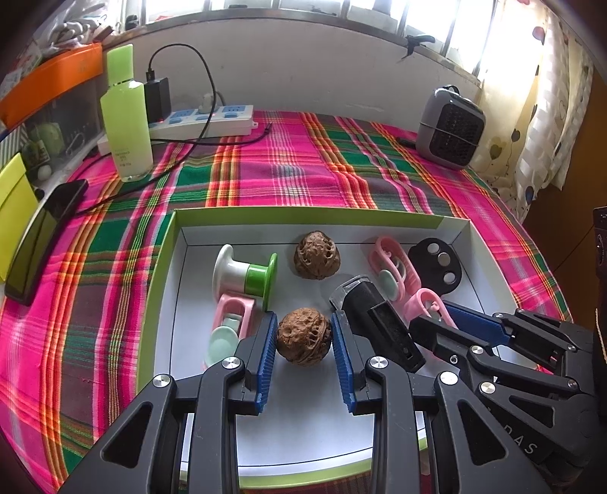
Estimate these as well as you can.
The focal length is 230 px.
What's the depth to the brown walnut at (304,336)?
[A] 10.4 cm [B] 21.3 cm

A

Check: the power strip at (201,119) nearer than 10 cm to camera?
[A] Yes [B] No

B

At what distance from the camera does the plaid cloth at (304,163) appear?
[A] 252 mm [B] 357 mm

A

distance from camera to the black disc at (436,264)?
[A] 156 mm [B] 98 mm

A

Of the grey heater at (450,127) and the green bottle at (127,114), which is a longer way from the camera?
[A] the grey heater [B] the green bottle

A

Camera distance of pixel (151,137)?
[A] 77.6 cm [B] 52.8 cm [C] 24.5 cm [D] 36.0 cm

C

